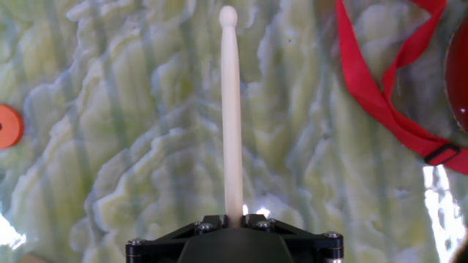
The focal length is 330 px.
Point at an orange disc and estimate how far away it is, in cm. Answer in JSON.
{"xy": [12, 128], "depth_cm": 30.6}
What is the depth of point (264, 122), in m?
0.320
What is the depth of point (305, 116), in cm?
32.1
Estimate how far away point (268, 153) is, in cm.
32.3
